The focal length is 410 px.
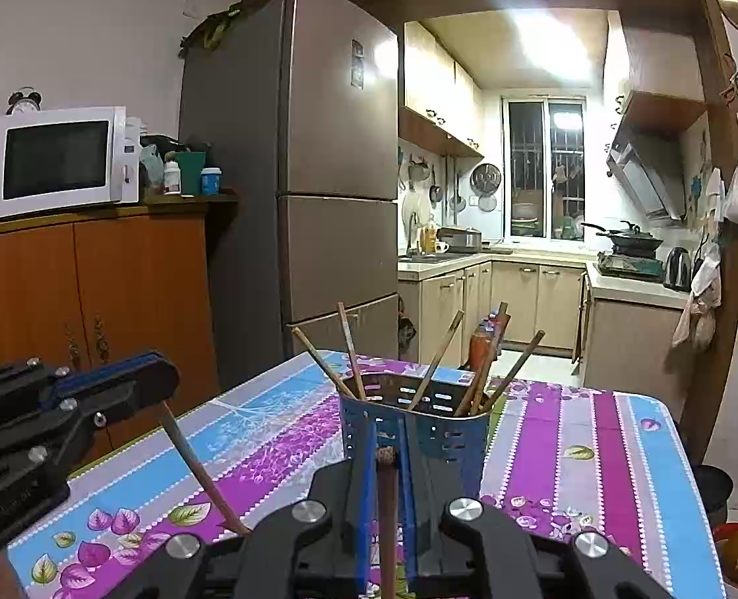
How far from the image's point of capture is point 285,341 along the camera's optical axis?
3.625ft

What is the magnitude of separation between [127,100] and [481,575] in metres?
1.559

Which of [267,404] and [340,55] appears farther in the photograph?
[340,55]

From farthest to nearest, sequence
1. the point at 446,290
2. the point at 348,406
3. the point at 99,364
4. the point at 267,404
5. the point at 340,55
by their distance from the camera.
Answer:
the point at 446,290, the point at 340,55, the point at 99,364, the point at 267,404, the point at 348,406

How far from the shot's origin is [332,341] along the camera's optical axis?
1218mm

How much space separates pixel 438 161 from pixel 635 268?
2.046 metres

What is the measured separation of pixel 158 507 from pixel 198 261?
82.8cm

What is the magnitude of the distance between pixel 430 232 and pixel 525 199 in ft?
3.501

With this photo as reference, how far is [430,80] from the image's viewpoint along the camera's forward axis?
2.260 metres

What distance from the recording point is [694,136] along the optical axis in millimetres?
1407

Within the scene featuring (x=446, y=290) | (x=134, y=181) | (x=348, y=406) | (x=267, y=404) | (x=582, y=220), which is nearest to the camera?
(x=348, y=406)

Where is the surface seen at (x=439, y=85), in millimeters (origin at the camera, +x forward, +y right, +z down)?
(2393, 447, -1427)

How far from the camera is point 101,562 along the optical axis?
27.8 centimetres

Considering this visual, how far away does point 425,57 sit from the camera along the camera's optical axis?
7.127ft

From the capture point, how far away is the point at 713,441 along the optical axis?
3.456 feet

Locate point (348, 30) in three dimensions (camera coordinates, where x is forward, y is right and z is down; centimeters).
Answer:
(110.3, -7.5, -87.7)

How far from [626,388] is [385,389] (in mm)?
1566

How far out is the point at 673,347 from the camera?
1349 mm

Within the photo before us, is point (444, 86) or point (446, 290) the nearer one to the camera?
point (446, 290)

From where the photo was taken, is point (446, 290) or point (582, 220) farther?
point (582, 220)

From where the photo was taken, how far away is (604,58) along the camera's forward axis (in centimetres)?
215.9

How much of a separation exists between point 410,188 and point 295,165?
206.6 cm

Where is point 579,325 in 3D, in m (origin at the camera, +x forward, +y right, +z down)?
(2.623, 1.503, 0.161)
